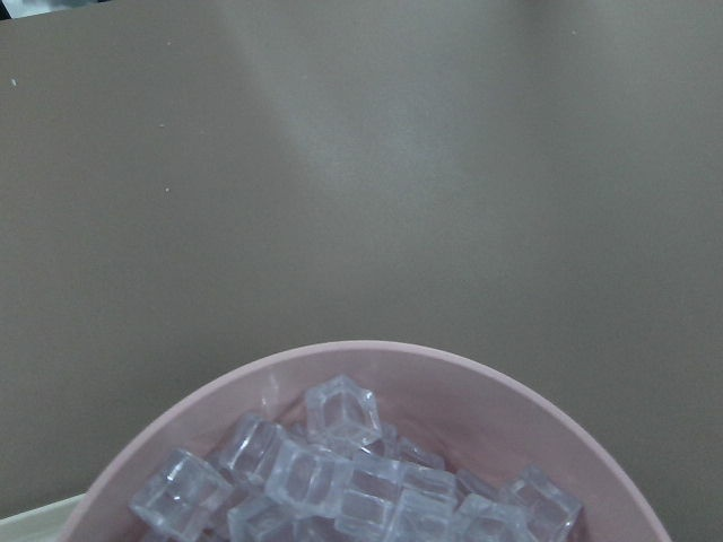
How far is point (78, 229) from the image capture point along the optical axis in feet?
1.07

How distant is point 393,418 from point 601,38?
395 millimetres

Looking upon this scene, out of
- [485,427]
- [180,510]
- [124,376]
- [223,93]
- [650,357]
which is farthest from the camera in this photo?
[223,93]

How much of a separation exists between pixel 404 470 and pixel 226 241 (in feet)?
0.61

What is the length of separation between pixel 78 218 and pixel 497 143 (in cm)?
28.8

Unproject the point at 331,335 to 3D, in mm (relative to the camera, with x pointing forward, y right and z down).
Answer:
(302, -18, 36)

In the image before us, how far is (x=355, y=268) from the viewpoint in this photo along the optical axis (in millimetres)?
325

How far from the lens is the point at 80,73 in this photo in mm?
392

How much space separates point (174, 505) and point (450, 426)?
0.11 meters

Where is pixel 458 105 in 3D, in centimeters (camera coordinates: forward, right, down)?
(39.8, 7.3, -12.8)

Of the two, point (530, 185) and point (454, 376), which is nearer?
point (454, 376)

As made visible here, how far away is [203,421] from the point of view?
186 mm

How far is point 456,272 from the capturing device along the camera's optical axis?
0.33 m

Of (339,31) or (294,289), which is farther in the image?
(339,31)

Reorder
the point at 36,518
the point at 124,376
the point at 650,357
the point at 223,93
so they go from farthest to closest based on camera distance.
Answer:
1. the point at 223,93
2. the point at 650,357
3. the point at 124,376
4. the point at 36,518

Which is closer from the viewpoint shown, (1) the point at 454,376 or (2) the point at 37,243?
(1) the point at 454,376

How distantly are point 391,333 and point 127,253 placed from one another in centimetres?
16.8

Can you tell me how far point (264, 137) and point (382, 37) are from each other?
0.467ft

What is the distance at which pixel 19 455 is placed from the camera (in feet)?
0.86

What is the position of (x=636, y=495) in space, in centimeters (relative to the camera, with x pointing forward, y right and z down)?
(17.4, 9.1, 7.3)

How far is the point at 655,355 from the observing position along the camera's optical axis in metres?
0.31

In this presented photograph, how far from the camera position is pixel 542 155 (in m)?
0.38

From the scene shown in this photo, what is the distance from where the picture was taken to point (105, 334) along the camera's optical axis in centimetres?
29.5
